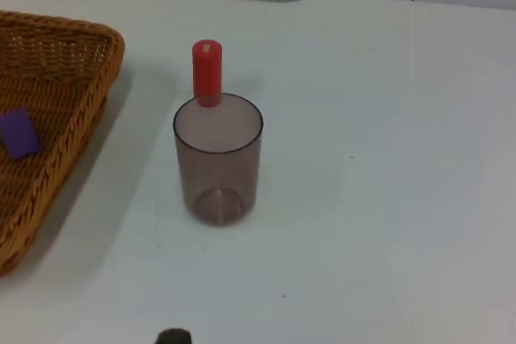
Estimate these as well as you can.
1. If a spotlight crossed the photo starting at the right edge, would it light the purple block located at [16, 132] before or after lighting the centre?
after
2. If this photo were mirrored left to right, would the part of the basket located at [73, 151] end up on the left half?
no
